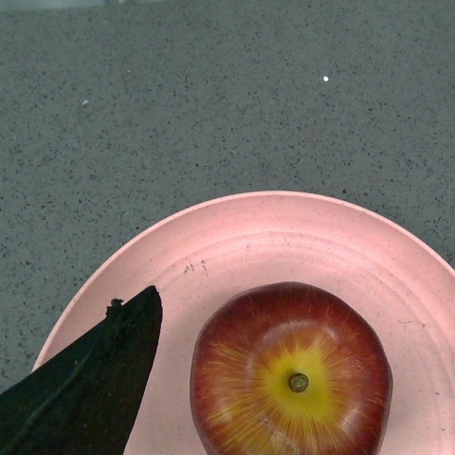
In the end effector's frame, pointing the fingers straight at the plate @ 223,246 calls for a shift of 4.2 cm to the left and 4.5 cm down.
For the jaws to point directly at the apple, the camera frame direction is down.
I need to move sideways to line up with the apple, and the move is 0.7 cm to the left.
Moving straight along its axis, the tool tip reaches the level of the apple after 0.6 cm.
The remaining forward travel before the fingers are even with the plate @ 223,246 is 9.9 cm.
